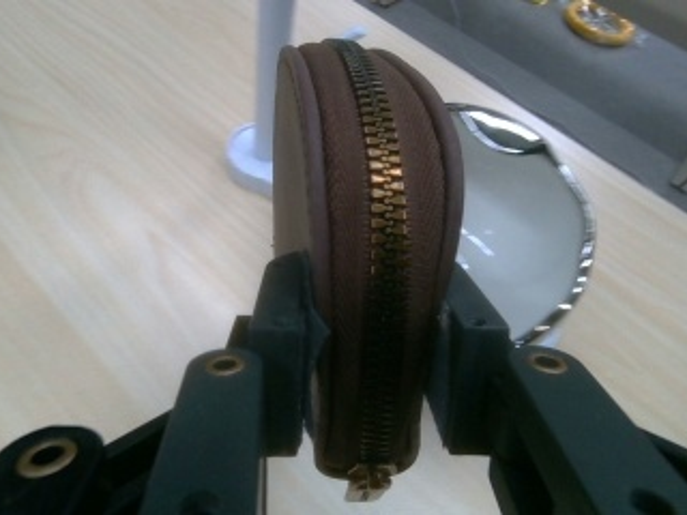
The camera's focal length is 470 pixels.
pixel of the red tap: no red tap visible
3D dist the surface at column 162, row 466 to the surface at column 572, row 222 (cm): 23.2
the surface at column 196, row 428 depth from viewpoint (cm): 5.6
pouch pixel: column 368, row 226
